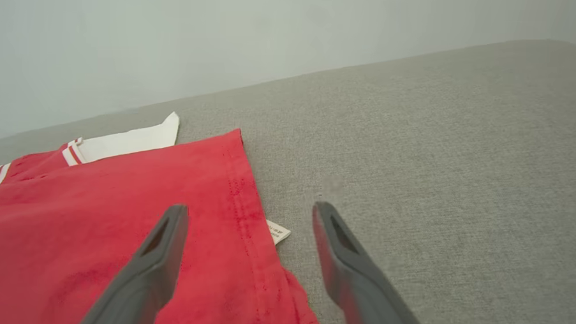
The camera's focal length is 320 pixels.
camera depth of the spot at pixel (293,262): 18 cm
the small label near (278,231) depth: 20 cm
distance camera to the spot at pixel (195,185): 22 cm
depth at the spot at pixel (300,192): 23 cm
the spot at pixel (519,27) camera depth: 61 cm
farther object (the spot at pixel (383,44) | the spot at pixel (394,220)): The spot at pixel (383,44)
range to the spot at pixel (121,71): 65 cm
